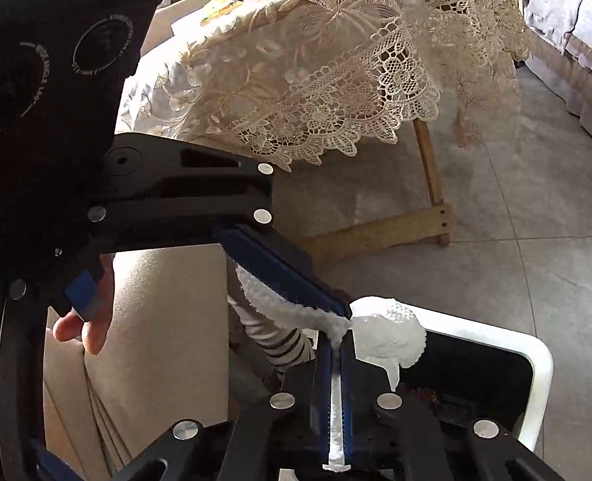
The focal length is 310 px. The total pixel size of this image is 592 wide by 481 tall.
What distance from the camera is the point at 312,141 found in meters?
0.331

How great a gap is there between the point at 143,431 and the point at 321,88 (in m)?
0.316

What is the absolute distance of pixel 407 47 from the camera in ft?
0.679

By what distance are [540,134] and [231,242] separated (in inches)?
41.20

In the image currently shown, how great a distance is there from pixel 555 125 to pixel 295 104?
3.253 ft

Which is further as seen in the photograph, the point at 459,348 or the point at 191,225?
the point at 459,348

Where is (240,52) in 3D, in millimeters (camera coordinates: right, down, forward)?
(-50, -154, 218)

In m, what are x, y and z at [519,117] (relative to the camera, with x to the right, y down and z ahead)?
(0.739, -0.445, 0.789)

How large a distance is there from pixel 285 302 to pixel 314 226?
68.2 centimetres

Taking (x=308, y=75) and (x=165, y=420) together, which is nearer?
(x=165, y=420)

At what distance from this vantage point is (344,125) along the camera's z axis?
11.52 inches

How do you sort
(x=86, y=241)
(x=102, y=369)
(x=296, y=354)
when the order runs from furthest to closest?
(x=296, y=354)
(x=102, y=369)
(x=86, y=241)

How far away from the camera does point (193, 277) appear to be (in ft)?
0.952

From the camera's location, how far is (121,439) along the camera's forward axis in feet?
0.507

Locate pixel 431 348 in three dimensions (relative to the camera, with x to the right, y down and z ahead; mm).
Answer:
(133, 106, 272)

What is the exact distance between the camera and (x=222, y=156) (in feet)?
0.414

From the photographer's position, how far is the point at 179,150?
0.389 ft

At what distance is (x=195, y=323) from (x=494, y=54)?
15.77 inches

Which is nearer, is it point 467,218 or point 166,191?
point 166,191

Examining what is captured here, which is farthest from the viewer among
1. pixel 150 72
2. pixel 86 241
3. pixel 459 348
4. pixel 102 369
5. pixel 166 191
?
pixel 459 348

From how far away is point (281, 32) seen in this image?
0.666 feet

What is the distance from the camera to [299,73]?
24.6 centimetres

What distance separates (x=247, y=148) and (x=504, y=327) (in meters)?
0.523
